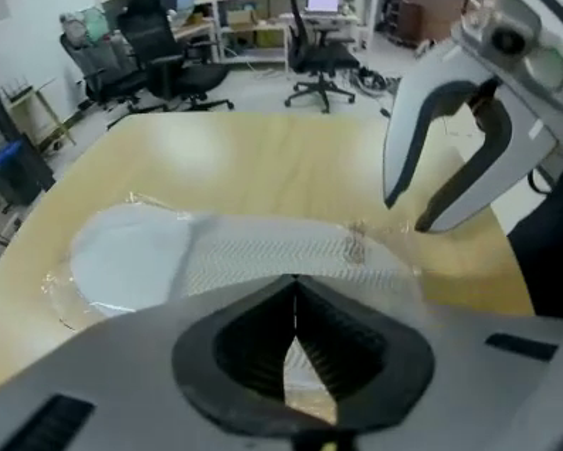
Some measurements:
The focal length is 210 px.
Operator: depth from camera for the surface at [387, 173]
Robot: About 12 centimetres from the camera.
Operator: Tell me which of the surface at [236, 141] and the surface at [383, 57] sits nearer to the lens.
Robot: The surface at [236, 141], I think.
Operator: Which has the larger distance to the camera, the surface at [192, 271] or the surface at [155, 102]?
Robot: The surface at [155, 102], I'd say.
